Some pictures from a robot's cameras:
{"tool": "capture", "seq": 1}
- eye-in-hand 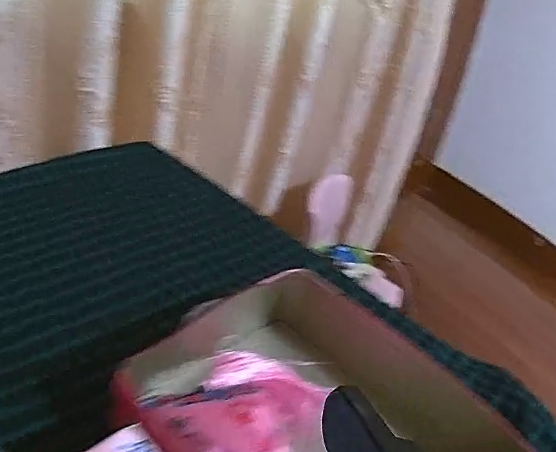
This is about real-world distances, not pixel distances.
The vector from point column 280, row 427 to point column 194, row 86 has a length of 23.8 inches.
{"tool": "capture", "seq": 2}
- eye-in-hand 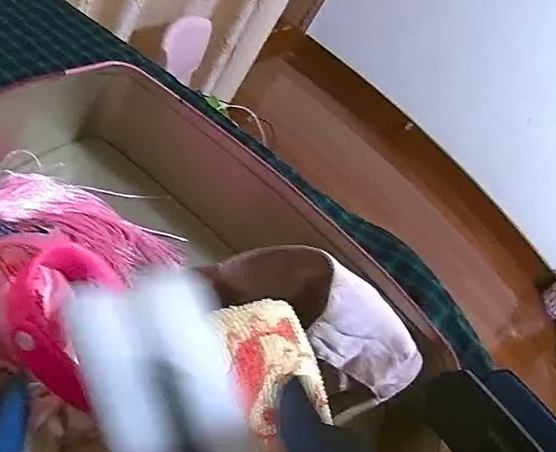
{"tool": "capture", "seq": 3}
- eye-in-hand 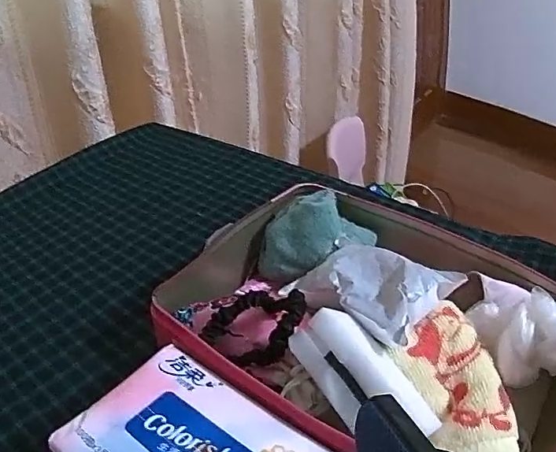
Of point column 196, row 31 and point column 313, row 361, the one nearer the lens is point column 313, row 361.
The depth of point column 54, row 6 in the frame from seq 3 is 21.7 inches.
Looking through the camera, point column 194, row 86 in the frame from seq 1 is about 29.4 inches away.
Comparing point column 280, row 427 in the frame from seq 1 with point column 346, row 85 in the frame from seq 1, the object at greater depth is point column 346, row 85 in the frame from seq 1.
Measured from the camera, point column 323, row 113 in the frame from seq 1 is 44.6 inches away.
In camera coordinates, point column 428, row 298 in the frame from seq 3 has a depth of 10.3 inches.
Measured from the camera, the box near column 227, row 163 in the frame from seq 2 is 9.8 inches away.
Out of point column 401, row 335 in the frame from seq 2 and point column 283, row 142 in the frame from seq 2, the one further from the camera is point column 283, row 142 in the frame from seq 2.
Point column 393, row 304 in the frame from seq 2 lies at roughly 9.4 inches from the camera.
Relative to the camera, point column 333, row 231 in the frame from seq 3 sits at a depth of 13.3 inches.
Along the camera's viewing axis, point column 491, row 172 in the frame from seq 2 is 95.8 inches out.
